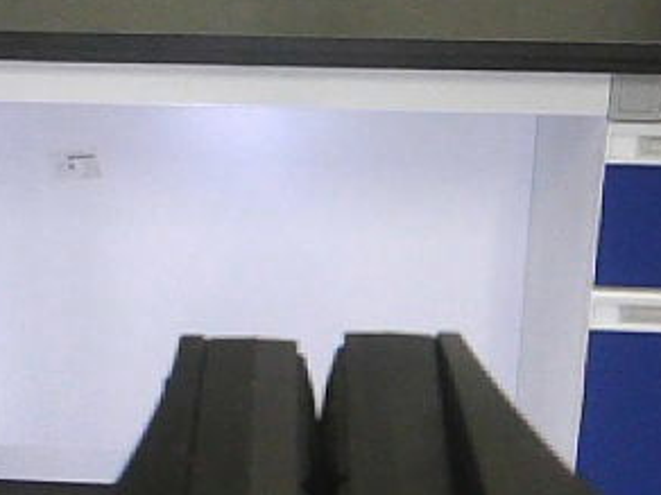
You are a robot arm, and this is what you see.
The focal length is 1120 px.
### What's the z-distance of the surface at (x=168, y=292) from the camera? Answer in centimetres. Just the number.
133.7

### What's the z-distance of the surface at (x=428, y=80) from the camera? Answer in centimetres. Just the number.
81.2

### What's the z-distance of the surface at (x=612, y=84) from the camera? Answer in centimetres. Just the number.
81.1

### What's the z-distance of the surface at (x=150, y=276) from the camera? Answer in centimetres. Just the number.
133.0

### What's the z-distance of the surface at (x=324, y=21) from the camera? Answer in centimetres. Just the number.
83.1

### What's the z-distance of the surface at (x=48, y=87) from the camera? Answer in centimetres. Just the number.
83.6

